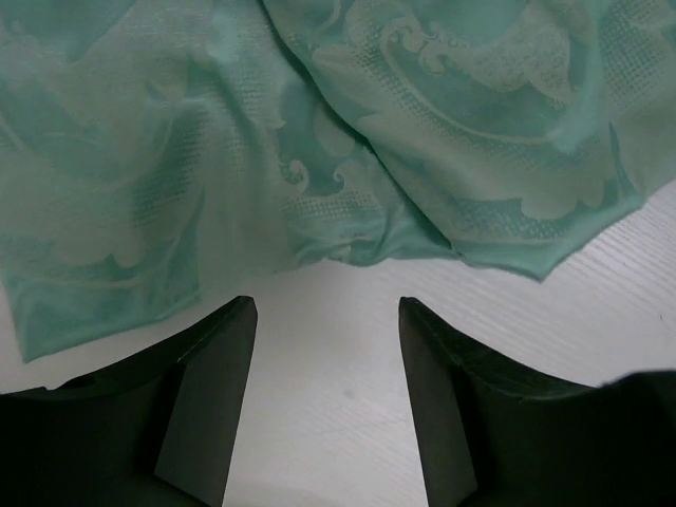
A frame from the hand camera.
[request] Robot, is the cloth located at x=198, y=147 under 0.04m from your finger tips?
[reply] No
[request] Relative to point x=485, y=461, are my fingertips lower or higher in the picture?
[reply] Higher
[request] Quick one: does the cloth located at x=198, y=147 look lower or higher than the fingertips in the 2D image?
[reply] Higher
